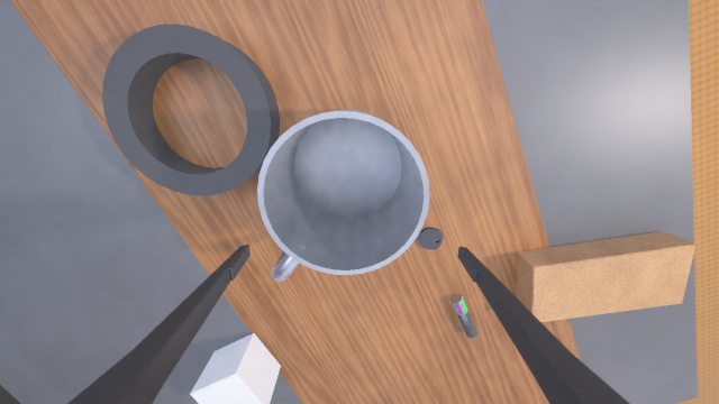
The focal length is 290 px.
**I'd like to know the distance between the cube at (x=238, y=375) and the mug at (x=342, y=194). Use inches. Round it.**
7

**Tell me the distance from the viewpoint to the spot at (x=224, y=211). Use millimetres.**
233

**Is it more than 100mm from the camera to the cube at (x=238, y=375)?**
Yes.

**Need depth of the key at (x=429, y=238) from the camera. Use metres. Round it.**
0.24

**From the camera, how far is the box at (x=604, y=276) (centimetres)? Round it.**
23

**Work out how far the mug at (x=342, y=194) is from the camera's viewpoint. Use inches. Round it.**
9

